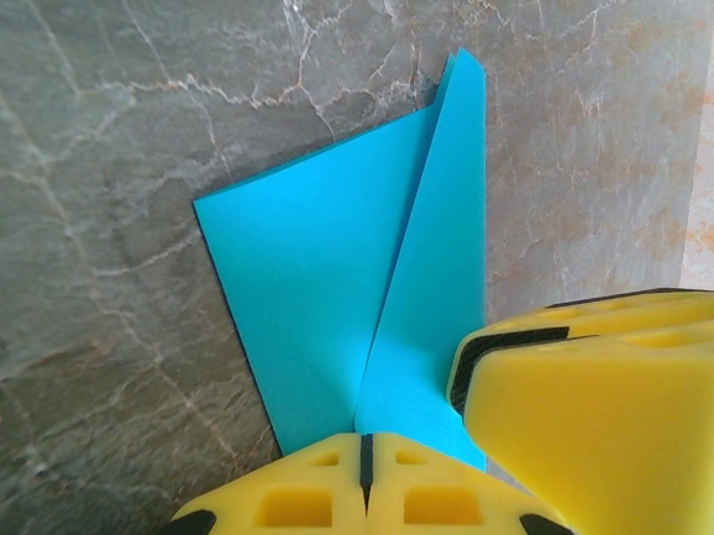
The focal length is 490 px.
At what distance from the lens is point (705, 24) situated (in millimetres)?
398

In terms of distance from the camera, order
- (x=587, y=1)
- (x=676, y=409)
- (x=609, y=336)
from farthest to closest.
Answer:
1. (x=587, y=1)
2. (x=609, y=336)
3. (x=676, y=409)

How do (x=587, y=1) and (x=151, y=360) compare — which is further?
(x=587, y=1)

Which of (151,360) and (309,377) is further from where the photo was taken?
(309,377)

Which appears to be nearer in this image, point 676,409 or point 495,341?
point 676,409

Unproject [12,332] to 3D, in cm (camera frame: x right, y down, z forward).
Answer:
(-3.6, 0.7, 5.1)

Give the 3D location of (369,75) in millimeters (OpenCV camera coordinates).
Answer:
(2, -35, 90)

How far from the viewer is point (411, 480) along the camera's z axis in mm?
71

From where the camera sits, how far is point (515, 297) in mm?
156

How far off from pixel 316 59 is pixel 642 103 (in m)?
0.247

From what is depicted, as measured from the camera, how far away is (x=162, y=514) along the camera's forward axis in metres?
0.067

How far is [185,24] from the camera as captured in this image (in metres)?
0.062

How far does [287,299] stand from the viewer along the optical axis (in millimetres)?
78

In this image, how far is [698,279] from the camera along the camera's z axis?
0.529 meters

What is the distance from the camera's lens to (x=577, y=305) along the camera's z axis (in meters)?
0.120

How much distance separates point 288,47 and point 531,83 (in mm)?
97

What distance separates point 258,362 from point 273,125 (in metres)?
0.037

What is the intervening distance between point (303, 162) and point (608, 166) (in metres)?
0.193

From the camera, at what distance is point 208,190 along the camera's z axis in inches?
2.64

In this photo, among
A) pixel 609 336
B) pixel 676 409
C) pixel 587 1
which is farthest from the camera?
pixel 587 1

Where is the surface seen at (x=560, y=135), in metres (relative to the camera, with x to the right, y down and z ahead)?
(0.071, -0.046, 0.169)

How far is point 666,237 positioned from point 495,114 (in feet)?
1.055
